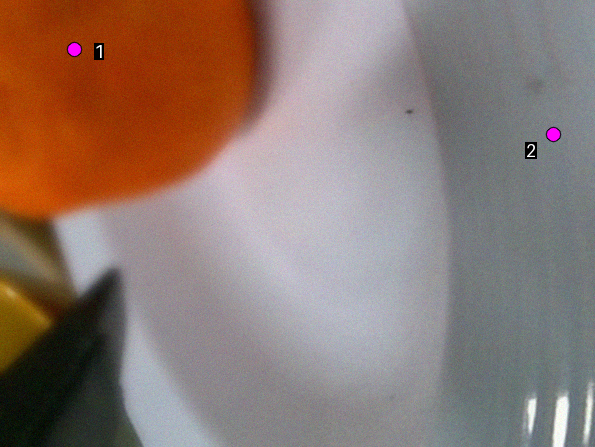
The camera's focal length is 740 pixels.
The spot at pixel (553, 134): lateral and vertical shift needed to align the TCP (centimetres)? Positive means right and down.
[+2, -4]
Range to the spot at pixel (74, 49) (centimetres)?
13
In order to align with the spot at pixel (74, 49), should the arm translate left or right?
left
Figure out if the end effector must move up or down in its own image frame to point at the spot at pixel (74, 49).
up
